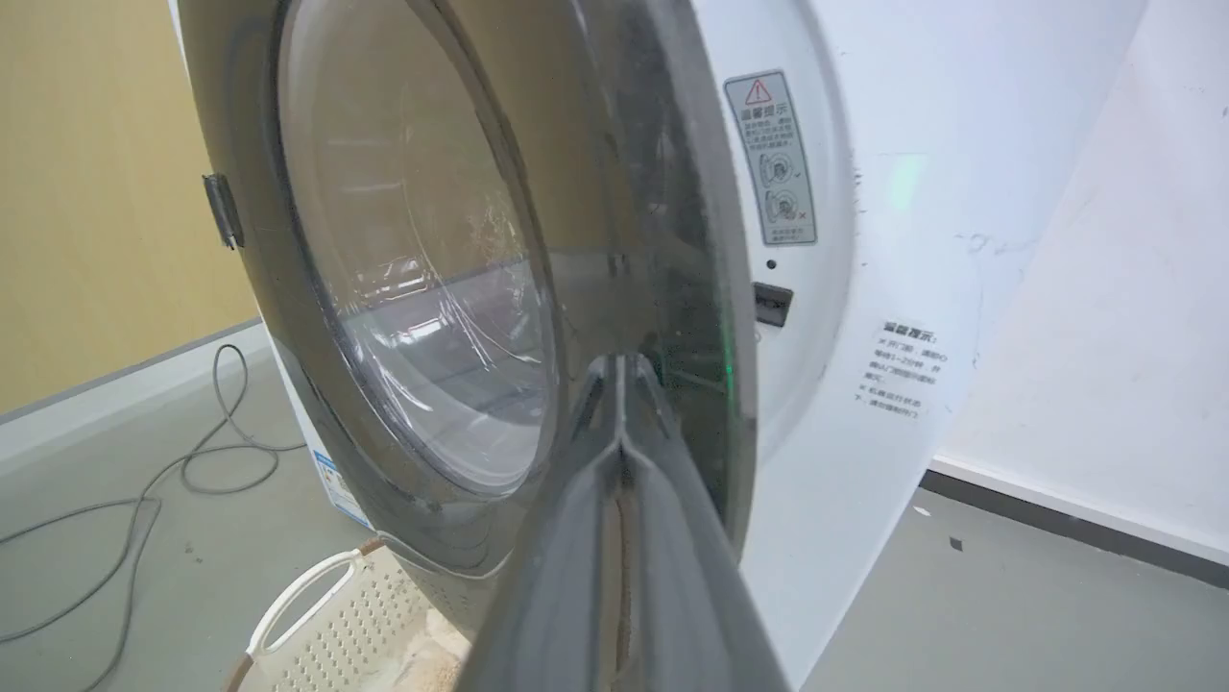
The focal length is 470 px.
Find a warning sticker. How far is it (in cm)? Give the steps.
Location: (771, 158)
Endpoints: (752, 74), (797, 244)
Apparent size = sqrt((797 - 752)^2 + (244 - 74)^2) = 176 px
Physical size: about 8.2 cm
Distance from the camera = focal length * physical size / apparent size = 470 * 8.2 / 176 = 21.9 cm
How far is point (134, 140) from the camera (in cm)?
75.9
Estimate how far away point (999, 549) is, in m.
0.699
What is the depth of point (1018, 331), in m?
0.631
